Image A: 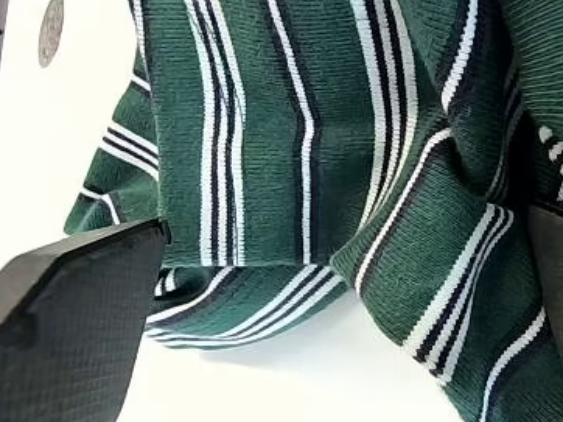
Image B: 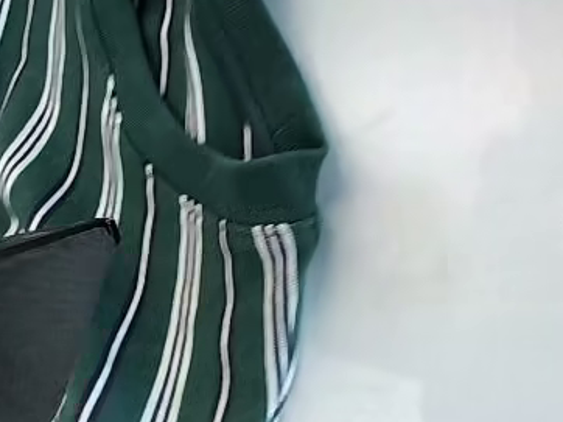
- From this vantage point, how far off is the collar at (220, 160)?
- 15.7 cm
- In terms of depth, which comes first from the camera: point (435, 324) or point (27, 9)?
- Point (435, 324)
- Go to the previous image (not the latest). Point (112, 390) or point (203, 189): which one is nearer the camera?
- Point (112, 390)
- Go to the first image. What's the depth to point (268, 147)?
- 10.8 cm
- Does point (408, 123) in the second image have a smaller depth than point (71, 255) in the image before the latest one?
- No
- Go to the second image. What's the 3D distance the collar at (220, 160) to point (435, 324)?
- 8.5 cm
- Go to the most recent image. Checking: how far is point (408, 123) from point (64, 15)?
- 15.2 cm
